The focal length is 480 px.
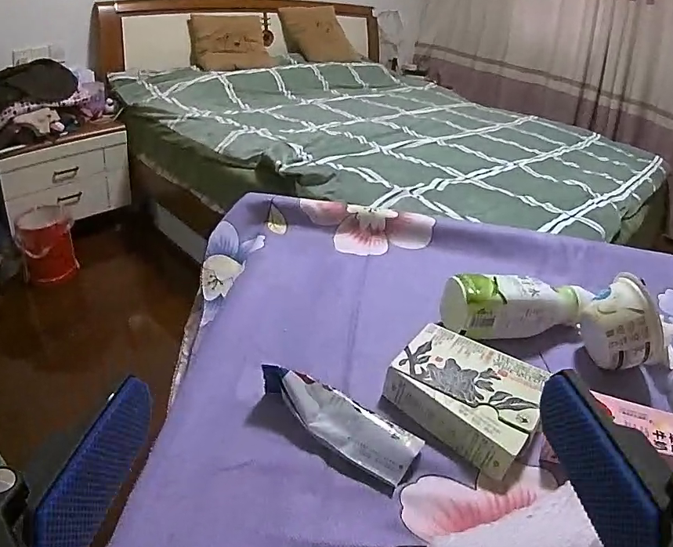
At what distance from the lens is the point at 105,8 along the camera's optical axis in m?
1.772

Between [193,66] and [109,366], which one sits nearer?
[109,366]

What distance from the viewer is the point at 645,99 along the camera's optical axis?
94.83 inches

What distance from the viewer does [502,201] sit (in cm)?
117.1

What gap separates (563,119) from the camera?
111.48 inches

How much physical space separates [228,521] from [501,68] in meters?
3.419

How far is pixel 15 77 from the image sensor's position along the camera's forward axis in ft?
4.784

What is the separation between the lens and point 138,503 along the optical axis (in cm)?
25.5

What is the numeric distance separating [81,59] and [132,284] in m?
1.135

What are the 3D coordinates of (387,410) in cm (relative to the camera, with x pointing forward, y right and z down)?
(34.6, 3.7, 10.1)

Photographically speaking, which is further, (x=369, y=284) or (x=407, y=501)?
(x=369, y=284)

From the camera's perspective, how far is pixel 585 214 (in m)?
1.142

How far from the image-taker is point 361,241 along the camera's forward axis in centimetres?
56.9

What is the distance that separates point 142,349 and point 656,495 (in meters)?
1.514

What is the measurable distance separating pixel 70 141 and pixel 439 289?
1700 millimetres

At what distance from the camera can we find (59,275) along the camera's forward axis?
63.27 inches

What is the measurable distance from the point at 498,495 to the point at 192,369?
246 mm

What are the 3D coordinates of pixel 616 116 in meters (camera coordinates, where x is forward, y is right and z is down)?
(2.560, 1.780, -0.972)

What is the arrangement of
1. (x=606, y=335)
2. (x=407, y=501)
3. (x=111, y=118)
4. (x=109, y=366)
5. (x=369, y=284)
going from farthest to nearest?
(x=111, y=118) → (x=109, y=366) → (x=369, y=284) → (x=606, y=335) → (x=407, y=501)

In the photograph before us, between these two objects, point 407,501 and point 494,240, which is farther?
point 494,240

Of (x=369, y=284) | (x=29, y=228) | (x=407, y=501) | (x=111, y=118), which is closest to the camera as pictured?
(x=407, y=501)

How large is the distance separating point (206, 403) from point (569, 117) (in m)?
3.158

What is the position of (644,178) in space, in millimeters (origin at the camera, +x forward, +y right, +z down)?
(1582, 1207, -357)
